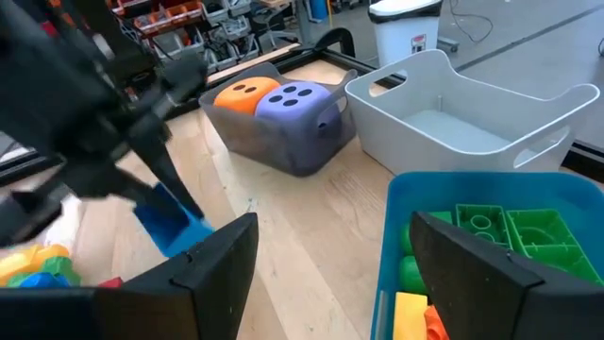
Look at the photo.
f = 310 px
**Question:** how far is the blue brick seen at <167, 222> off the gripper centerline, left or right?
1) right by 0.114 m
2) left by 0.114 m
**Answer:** 2) left by 0.114 m

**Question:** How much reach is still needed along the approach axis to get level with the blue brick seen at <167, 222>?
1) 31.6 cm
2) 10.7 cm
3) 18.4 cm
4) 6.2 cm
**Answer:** 2) 10.7 cm

